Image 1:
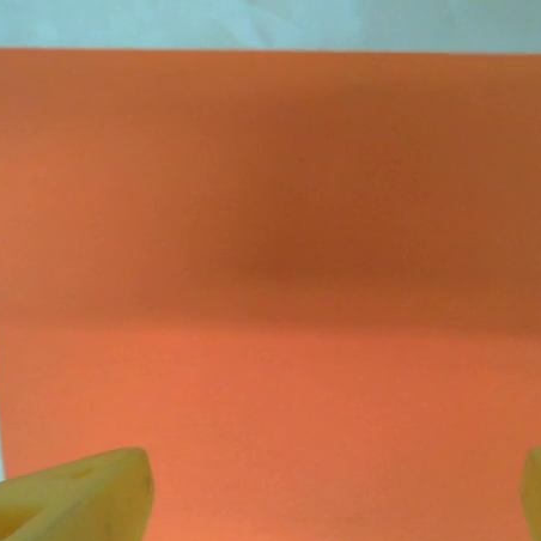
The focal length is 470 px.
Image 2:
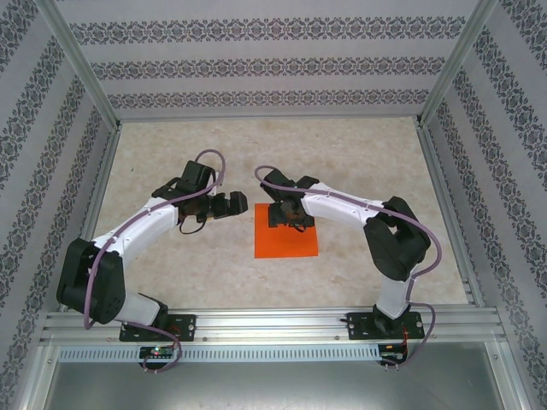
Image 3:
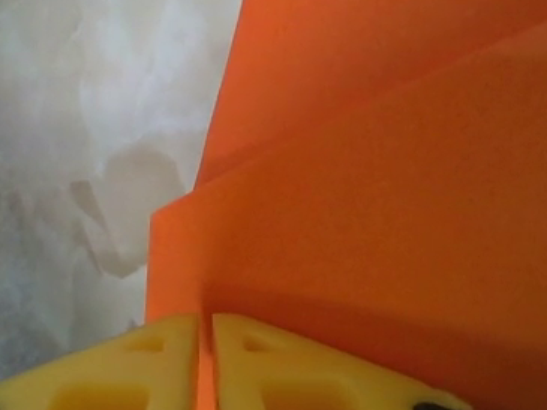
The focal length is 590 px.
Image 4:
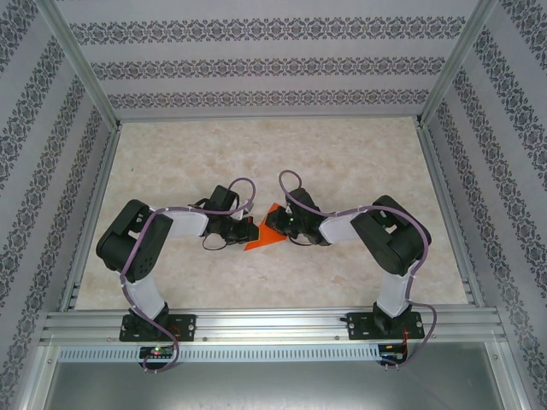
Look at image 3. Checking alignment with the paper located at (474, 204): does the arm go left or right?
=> I'm going with right.
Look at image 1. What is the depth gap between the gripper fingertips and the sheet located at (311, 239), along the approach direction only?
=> About 0.06 meters.
